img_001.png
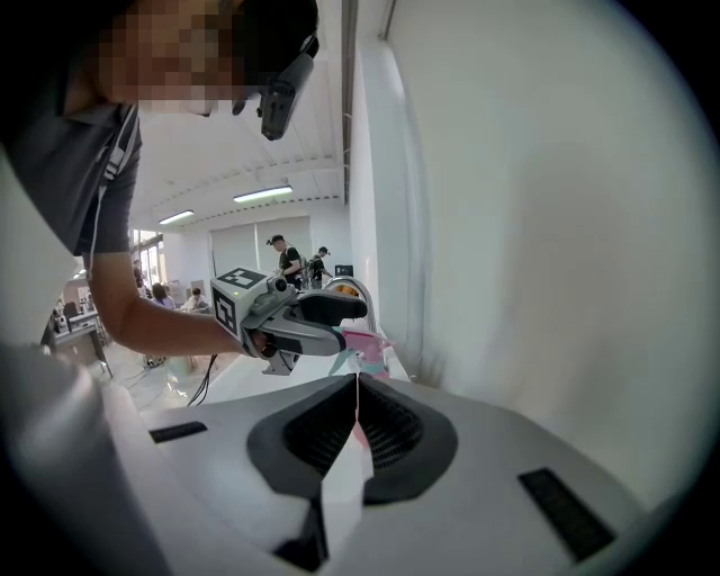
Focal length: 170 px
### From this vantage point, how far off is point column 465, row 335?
40.8 cm.

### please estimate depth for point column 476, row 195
31.8 cm.

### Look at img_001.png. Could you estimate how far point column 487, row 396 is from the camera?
30.8 cm.

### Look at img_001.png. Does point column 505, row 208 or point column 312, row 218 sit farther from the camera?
Point column 312, row 218.

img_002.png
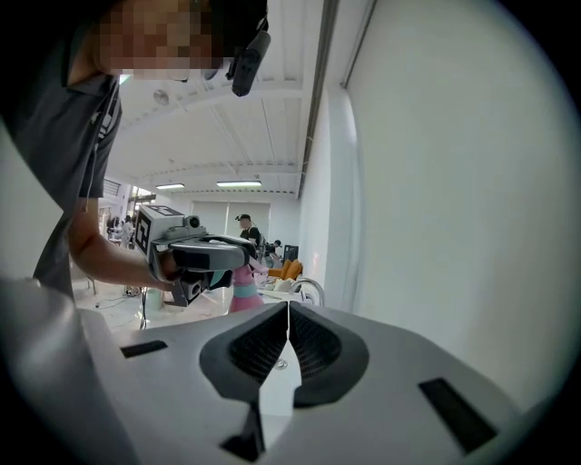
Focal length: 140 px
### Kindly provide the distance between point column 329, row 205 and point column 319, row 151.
82.4 cm.

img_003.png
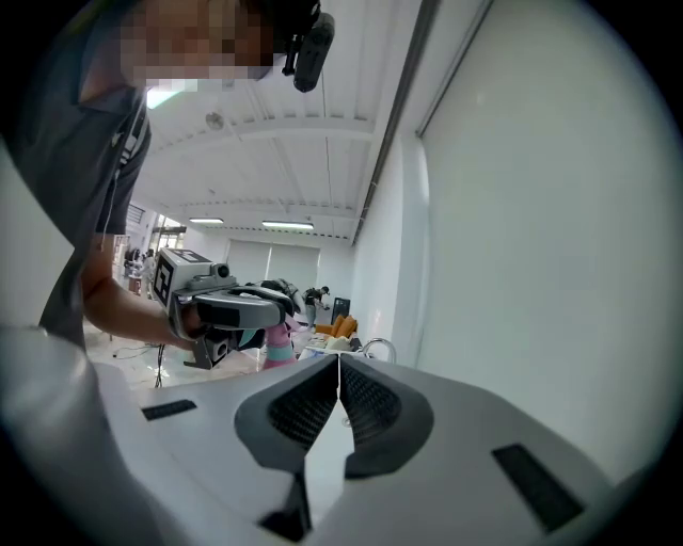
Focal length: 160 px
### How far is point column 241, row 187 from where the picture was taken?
251.0 cm.

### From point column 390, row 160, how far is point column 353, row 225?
206.8 cm.

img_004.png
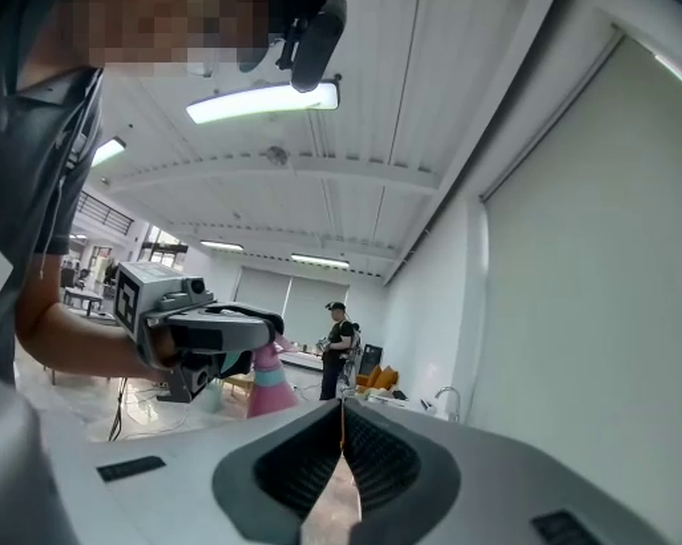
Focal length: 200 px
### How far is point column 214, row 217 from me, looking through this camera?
361.2 cm.

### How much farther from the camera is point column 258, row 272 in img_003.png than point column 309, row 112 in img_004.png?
271.7 cm.

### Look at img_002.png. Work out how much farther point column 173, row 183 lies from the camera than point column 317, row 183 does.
199.6 cm.

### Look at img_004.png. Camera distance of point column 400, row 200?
236.4 cm.

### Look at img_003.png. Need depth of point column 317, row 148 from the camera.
168.8 cm.

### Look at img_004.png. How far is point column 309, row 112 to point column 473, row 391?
250.9 cm.

